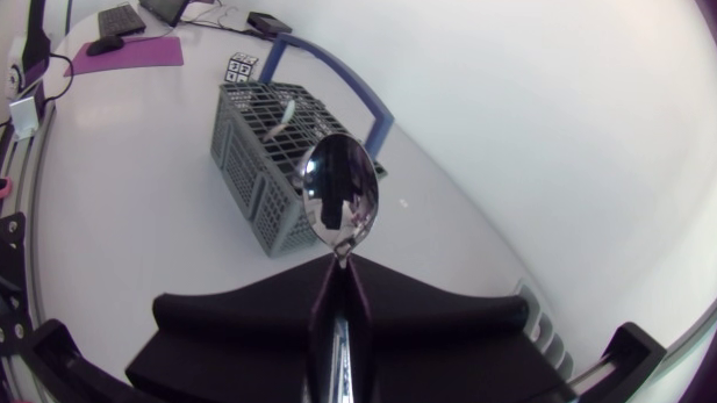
1. Determine the distance from the point at (x=423, y=55) to the point at (x=439, y=214). Answer in centimetres.
47.4
2. Work out how far the point at (x=565, y=162) is from the camera's viewpoint. Answer in centimetres.
51.1
3. In three-dimensional space, how far apart are the point at (x=438, y=15) and the point at (x=210, y=84) in centimetres?
65.1
4. Which has more distance from the camera: the point at (x=423, y=55) or the point at (x=477, y=40)?
point at (x=423, y=55)
5. How far back from the lens is the point at (x=321, y=71) in centimetres?
84.6
6. Looking at this photo, what's the depth of the point at (x=439, y=214) in centimetres?
57.4
7. Compared with the point at (x=210, y=84), is the point at (x=438, y=15) closer to the camera? Yes or no?
no
